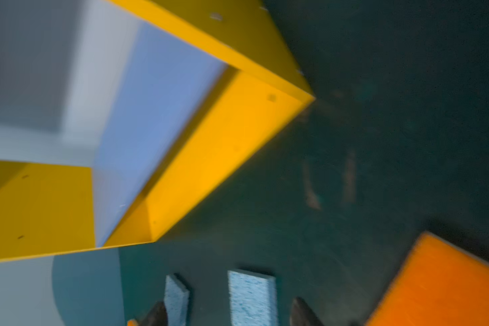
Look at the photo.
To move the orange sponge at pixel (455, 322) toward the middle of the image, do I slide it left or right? left
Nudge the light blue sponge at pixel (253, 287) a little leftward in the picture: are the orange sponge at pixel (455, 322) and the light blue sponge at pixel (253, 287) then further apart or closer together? further apart
